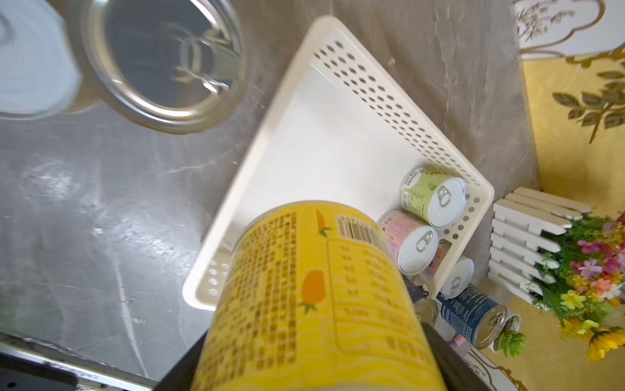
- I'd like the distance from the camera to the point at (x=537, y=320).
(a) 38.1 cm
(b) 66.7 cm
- b
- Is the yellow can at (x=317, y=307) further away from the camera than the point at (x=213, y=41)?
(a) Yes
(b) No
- b
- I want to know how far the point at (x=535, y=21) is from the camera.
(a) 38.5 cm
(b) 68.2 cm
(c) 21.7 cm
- a
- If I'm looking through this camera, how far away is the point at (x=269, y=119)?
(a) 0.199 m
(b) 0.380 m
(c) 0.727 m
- a
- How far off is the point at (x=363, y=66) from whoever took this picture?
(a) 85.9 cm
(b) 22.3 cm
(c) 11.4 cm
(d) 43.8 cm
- b
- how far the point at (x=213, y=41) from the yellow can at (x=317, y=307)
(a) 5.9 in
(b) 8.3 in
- a
